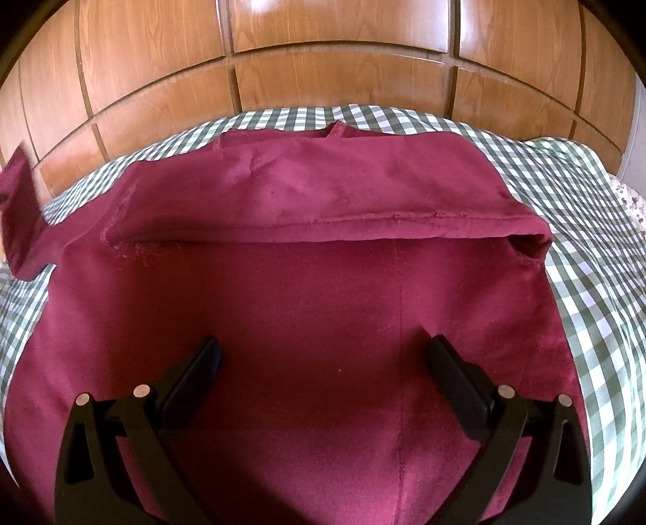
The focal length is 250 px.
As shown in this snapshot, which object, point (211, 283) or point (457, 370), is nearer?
point (457, 370)

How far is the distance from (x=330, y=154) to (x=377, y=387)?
0.535 feet

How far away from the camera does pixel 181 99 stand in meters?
0.342

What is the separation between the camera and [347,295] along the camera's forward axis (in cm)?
12.6

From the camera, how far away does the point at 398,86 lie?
0.336 m

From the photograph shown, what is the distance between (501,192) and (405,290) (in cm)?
12.4

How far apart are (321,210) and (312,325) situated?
70mm

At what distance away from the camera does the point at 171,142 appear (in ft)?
1.060

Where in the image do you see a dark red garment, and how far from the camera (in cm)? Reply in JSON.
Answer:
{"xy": [323, 315], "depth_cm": 12.0}

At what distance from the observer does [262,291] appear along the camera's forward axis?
0.425 feet

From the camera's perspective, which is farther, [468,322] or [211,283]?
[211,283]

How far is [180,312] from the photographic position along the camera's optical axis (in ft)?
0.408

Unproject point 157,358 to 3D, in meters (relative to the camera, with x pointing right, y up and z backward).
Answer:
(-0.088, -0.047, -0.108)

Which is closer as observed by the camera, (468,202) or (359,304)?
(359,304)

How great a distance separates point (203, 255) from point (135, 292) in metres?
0.057

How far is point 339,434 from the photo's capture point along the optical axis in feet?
0.280

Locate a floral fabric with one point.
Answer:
(630, 201)

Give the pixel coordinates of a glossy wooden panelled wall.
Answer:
(323, 51)

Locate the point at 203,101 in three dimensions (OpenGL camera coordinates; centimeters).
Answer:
(-22.4, 32.2, -35.2)

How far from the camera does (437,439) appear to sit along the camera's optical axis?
0.079 metres

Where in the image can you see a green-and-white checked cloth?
[586, 226]
